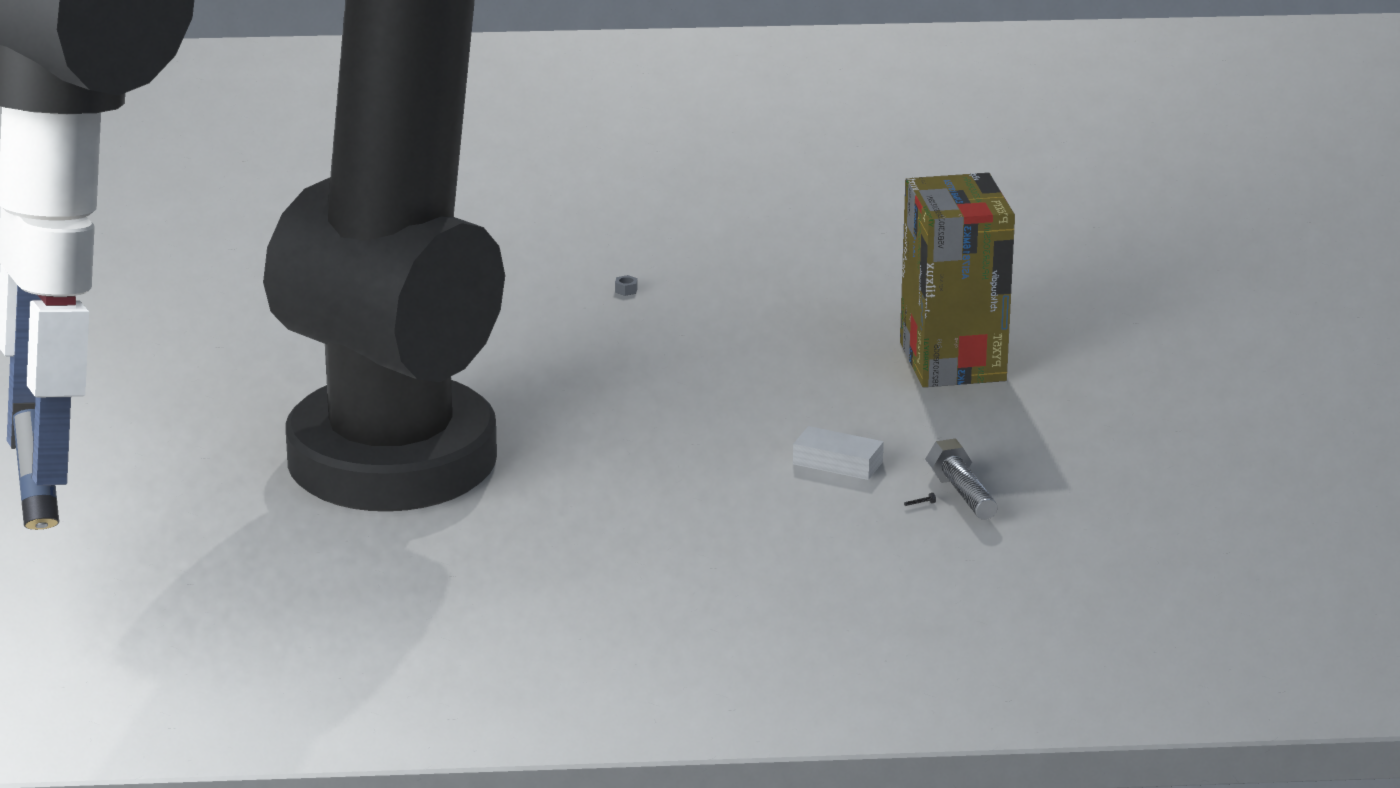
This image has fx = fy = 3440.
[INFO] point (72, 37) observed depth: 192 cm
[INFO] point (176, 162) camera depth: 278 cm
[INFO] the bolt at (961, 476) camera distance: 228 cm
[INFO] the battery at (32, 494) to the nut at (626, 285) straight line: 63 cm
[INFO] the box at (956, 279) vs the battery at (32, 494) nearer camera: the battery
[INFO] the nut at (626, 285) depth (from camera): 256 cm
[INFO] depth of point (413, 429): 228 cm
